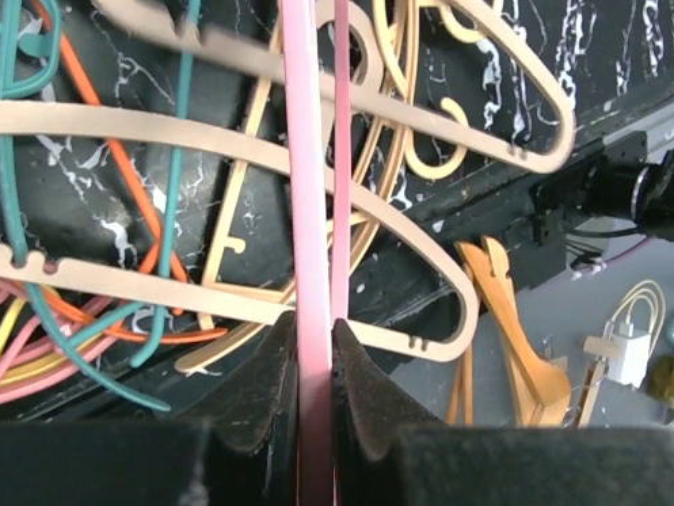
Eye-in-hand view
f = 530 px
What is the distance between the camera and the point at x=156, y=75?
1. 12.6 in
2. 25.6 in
1
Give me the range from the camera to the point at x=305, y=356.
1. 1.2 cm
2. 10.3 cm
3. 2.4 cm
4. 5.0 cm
2
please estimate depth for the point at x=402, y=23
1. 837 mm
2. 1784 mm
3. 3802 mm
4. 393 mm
4
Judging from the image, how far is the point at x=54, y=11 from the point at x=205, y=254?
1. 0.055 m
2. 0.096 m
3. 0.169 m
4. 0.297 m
3
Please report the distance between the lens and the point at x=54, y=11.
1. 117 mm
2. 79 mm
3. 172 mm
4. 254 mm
4
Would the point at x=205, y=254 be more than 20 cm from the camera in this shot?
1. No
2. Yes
2
